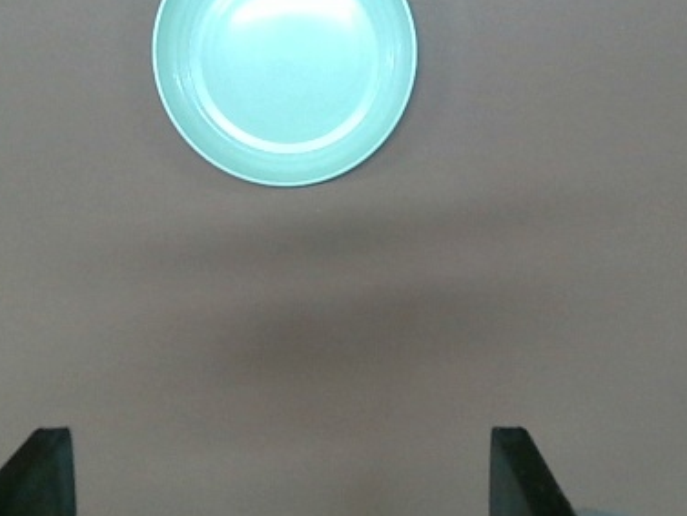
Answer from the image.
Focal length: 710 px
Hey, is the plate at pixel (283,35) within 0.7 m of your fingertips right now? Yep.
